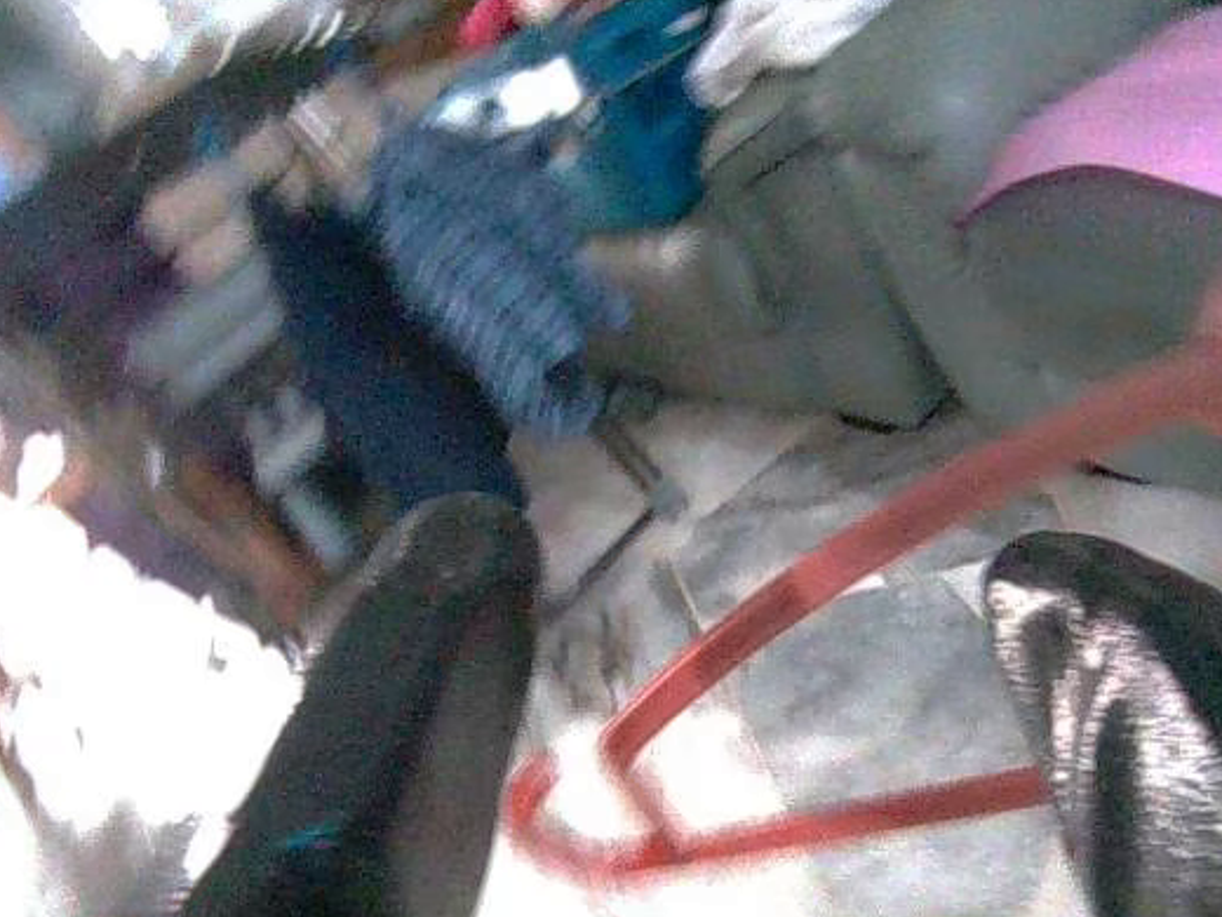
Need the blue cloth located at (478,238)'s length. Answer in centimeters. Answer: 32.8 centimetres
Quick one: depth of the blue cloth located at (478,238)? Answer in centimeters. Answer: 89.0 centimetres
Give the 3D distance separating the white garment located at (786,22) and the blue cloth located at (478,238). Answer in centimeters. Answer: 43.5 centimetres
